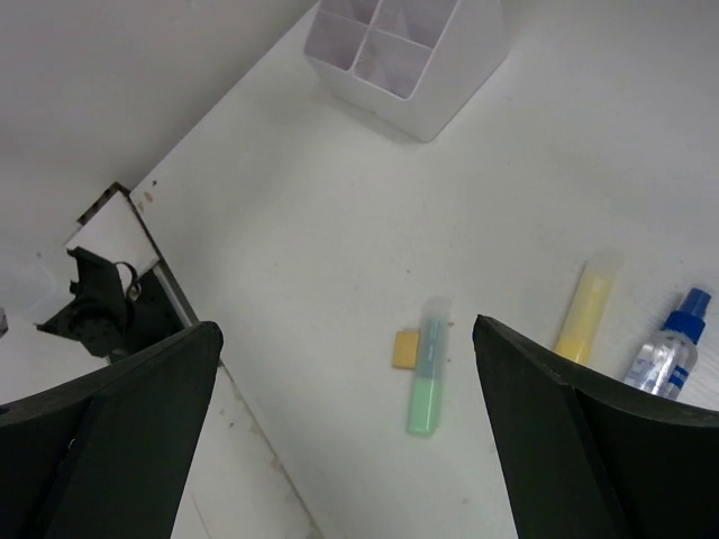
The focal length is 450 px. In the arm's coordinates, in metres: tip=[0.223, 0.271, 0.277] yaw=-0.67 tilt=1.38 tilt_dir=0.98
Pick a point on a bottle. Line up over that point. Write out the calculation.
Bottle: pixel (665, 350)
Where the gripper would land: (484, 433)
Offset right in the picture ≈ 0.135 m
Offset up in the picture ≈ 0.041 m
Picture right, in the arm's axes = (cos(yaw), sin(yaw)) = (cos(-0.67), sin(-0.67)) = (0.784, -0.621)
Picture up, in the arm's axes = (-sin(yaw), cos(yaw)) = (0.621, 0.784)
Move = offset right × picture right + offset up × picture up = 0.135 × (0.784, -0.621) + 0.041 × (0.621, 0.784) = (0.131, -0.052) m
Target = tip + move = (0.223, 0.271) + (0.131, -0.052) = (0.354, 0.219) m
Distance to move = √(0.131² + (-0.052)²) = 0.141 m
Already lined up (within 0.02 m)? 0.141 ≥ 0.02, so no
